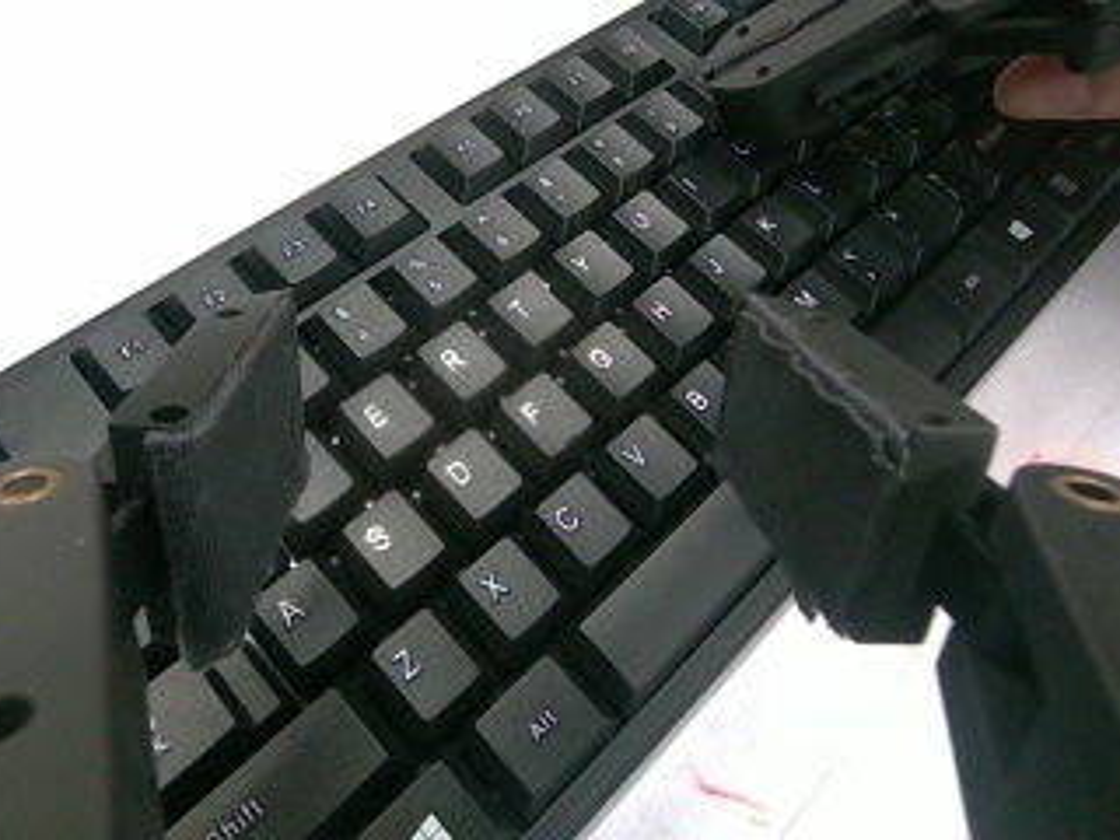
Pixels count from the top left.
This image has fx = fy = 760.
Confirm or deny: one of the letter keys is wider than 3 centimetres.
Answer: no
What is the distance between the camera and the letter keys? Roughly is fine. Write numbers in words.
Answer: fourteen centimetres
